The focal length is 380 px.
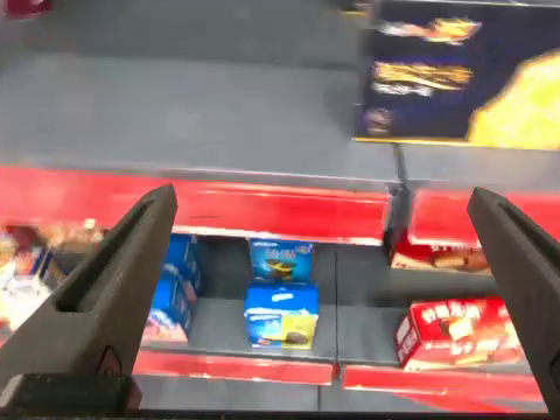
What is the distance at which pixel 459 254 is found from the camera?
62.5cm

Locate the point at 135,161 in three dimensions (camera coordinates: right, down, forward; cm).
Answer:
(-10.2, -3.4, 27.6)

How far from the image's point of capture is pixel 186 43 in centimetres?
38.4

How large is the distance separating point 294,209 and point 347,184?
0.040m

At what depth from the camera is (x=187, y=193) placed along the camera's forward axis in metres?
0.267

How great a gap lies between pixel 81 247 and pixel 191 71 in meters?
0.444

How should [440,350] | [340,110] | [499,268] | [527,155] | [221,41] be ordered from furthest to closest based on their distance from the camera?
[440,350] > [221,41] > [340,110] > [527,155] > [499,268]

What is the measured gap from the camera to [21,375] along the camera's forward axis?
0.213ft

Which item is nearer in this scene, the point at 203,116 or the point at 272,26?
the point at 203,116

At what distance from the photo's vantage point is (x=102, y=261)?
0.090 m

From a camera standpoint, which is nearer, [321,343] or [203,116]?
[203,116]

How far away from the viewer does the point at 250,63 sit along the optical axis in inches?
14.15

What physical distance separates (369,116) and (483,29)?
8.4 centimetres

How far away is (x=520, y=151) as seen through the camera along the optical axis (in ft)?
0.880

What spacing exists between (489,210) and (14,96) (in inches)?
14.70

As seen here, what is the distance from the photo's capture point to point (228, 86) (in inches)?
13.14

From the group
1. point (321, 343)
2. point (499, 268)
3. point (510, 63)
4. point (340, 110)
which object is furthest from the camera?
point (321, 343)

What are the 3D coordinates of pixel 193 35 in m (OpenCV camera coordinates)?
(-0.089, -0.180, 0.395)

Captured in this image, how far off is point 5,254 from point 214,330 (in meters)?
0.309

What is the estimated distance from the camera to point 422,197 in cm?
25.0

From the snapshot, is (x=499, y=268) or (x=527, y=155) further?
(x=527, y=155)

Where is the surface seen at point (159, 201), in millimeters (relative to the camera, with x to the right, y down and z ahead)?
(-34, -2, 110)

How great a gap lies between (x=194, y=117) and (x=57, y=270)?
0.384 metres
